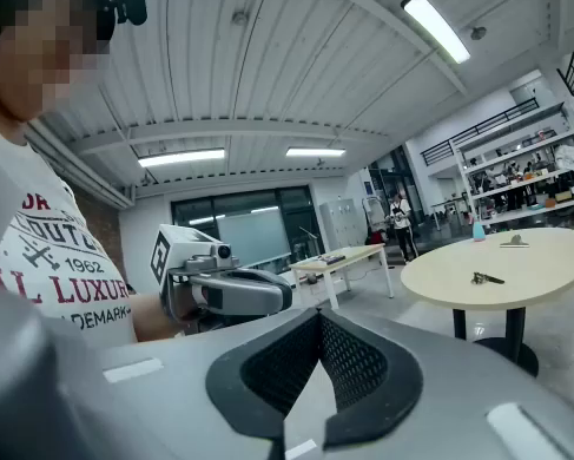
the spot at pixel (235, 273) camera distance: 0.7ft
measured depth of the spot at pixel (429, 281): 2.0ft
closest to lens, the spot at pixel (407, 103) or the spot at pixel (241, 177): The spot at pixel (407, 103)
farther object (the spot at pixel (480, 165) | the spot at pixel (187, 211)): The spot at pixel (187, 211)
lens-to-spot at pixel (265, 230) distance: 13.9ft
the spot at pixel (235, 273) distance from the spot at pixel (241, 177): 13.2ft
